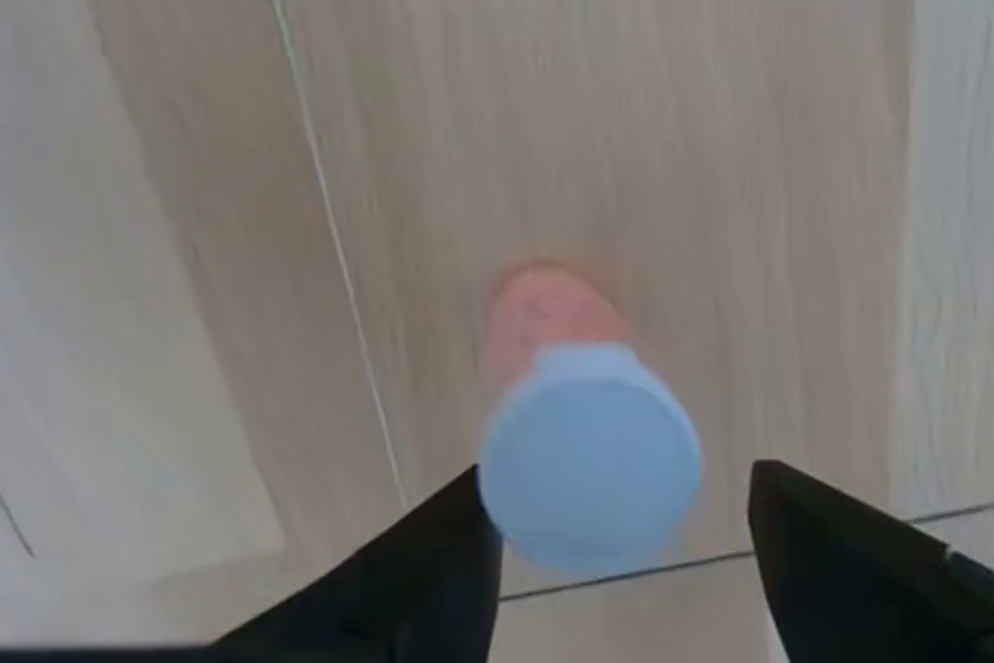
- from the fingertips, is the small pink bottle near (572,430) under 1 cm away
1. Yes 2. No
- 2
